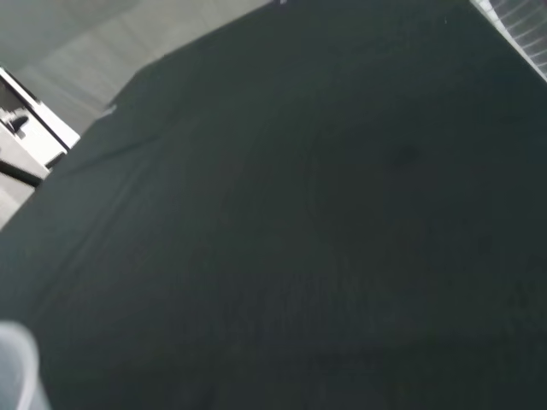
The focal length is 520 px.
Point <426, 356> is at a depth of 23.2 centimeters.
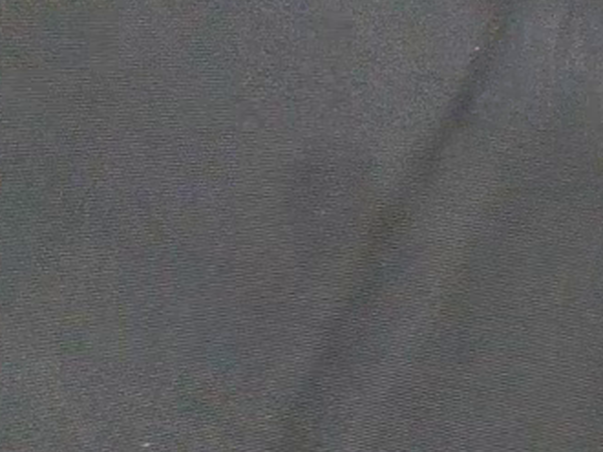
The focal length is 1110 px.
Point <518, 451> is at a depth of 28.1 centimeters.
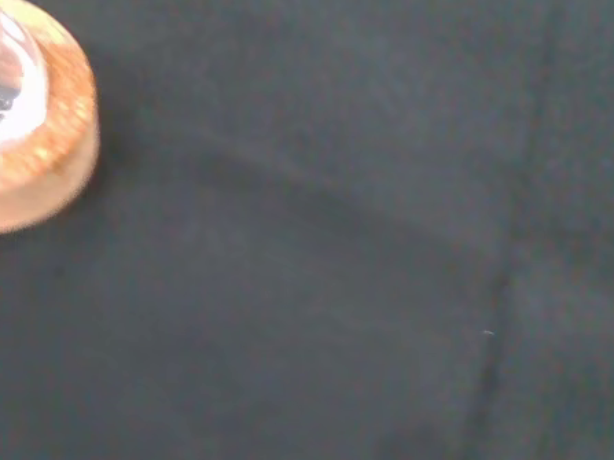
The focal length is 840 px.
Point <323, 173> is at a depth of 32.3 centimeters.
